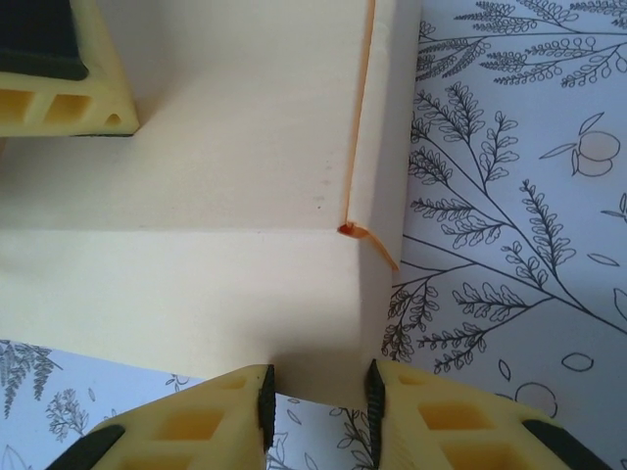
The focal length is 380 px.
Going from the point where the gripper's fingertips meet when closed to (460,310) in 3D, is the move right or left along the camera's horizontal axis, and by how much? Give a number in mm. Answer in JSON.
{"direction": "right", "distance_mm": 38}

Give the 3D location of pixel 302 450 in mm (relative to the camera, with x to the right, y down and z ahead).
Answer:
(-4, 63, 110)

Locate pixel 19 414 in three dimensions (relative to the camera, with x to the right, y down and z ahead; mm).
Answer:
(-124, 75, 158)

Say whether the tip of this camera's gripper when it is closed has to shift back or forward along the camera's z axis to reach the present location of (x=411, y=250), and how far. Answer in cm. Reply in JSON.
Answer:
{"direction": "forward", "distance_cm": 2.1}

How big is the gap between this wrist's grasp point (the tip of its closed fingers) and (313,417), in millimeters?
26

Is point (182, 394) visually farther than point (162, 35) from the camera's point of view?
No

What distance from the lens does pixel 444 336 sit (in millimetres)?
104

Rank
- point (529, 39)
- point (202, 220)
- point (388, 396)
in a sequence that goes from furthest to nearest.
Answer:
1. point (529, 39)
2. point (202, 220)
3. point (388, 396)

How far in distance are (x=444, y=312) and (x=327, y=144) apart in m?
0.057

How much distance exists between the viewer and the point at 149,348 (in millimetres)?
120

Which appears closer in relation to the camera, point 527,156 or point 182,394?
point 182,394

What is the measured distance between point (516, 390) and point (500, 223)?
0.143 ft

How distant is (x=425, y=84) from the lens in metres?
0.128

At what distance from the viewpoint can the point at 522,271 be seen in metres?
0.101

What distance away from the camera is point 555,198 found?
0.103m

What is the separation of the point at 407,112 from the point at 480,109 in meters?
0.024

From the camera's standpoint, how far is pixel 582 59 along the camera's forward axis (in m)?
0.111

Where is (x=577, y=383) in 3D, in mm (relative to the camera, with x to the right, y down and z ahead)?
(62, 35, 90)

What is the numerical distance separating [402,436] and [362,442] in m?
0.050

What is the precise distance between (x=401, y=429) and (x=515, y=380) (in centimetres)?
4.9

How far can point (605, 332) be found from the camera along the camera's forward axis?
91 mm

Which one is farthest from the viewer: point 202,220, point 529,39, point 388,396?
point 529,39

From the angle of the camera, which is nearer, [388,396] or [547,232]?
[388,396]

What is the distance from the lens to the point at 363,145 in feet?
0.276

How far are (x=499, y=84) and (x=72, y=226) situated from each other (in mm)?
136

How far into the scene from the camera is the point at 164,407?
68 mm

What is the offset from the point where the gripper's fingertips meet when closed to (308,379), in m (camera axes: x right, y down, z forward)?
(-0.003, 0.002, 0.006)
